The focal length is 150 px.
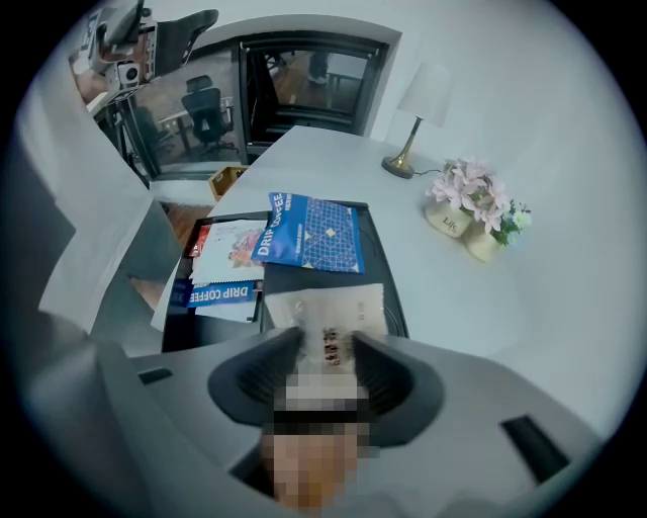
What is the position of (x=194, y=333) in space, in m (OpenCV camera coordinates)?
(-0.168, 0.099, 0.148)

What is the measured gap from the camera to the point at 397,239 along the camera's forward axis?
298 millimetres

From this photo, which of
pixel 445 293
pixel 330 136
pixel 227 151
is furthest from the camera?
pixel 227 151

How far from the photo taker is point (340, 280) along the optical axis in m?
0.156

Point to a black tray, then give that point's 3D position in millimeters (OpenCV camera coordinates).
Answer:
[389,283], at (71, 30, 159)

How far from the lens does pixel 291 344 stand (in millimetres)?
99

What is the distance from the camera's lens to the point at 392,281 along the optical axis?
0.161 metres

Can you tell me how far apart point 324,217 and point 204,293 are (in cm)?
17.8

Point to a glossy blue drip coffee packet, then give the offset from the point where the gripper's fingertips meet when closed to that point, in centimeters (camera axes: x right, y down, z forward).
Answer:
[315,234], offset (-0.4, -7.9, 6.4)

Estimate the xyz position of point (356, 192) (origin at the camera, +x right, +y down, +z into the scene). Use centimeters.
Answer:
(7.9, -16.3, 36.6)

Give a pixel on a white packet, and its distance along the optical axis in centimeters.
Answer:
(234, 246), 17.3 centimeters

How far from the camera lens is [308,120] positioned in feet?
4.082

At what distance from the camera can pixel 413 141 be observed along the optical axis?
26.22 inches

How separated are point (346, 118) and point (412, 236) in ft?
5.391

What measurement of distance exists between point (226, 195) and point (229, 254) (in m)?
0.221

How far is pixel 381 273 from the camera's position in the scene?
165 mm

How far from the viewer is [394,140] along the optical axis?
0.688 meters

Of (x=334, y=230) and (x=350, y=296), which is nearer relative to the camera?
(x=350, y=296)

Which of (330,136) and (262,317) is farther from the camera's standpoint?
(330,136)

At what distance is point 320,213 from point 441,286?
0.862 ft
